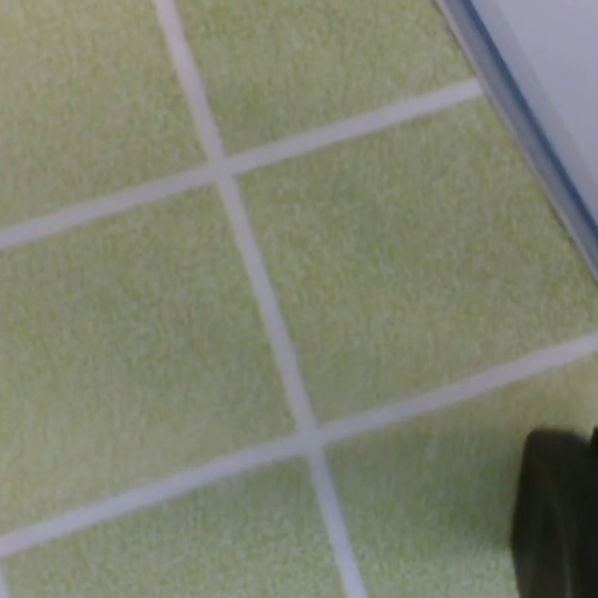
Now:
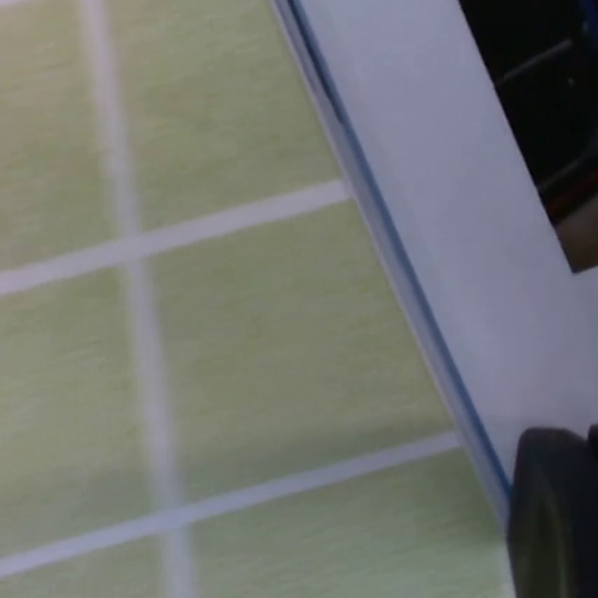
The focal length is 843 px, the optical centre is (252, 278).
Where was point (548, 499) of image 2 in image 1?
on the gripper
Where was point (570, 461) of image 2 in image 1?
on the gripper
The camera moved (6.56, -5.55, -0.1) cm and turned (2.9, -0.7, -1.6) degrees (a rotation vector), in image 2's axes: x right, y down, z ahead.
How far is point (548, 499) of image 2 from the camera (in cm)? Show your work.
In image 1: it moves with the camera, so can't triangulate
Depth ≈ 9.5 cm
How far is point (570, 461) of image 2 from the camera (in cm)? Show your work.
In image 1: it moves with the camera, so can't triangulate
Depth ≈ 9.9 cm
